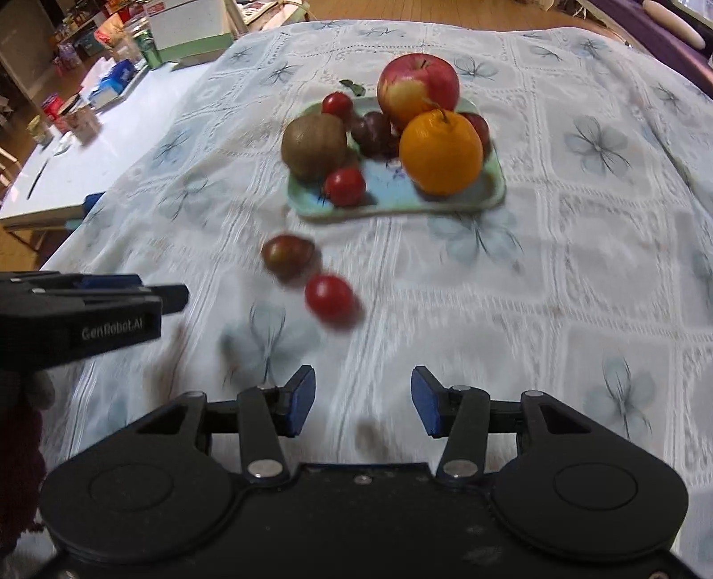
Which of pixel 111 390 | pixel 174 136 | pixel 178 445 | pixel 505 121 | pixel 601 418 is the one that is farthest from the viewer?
pixel 174 136

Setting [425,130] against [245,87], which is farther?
[245,87]

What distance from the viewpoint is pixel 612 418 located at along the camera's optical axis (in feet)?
0.593

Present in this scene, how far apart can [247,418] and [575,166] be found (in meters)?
0.336

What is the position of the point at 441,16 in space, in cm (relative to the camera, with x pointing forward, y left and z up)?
(121.8, -38.2, 140.4)

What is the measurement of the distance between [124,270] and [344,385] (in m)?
0.248

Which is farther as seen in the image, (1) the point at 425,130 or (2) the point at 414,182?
(2) the point at 414,182

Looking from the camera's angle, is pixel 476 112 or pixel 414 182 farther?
pixel 476 112

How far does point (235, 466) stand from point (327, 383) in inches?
3.46

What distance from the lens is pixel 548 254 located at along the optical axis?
0.764 ft

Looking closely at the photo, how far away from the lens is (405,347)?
224 mm

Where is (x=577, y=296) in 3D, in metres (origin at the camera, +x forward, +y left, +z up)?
(0.217, -0.161, -0.003)

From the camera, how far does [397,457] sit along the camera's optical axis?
195 mm

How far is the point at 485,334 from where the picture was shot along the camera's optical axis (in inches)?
8.58

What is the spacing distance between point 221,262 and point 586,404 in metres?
0.303

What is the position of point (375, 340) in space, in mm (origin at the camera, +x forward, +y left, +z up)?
(230, -6, -33)

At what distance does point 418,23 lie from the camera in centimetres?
43.1

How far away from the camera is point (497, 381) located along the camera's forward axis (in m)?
0.205

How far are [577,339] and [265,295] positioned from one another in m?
0.237

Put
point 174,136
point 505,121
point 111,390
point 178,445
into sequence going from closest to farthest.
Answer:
point 178,445, point 111,390, point 505,121, point 174,136

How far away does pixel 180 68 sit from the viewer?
2.160ft

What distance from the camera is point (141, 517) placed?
36mm

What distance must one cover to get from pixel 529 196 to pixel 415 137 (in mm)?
112
